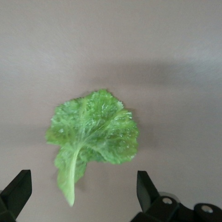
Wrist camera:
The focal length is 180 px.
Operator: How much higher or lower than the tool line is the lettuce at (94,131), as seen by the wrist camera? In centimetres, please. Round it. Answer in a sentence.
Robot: Aligning the fingers with the lettuce at (94,131), as seen in the wrist camera, takes a vertical move of 3cm up.
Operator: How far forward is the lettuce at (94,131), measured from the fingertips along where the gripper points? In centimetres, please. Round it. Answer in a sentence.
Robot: The approach-axis offset between the TCP and the lettuce at (94,131) is 9cm.
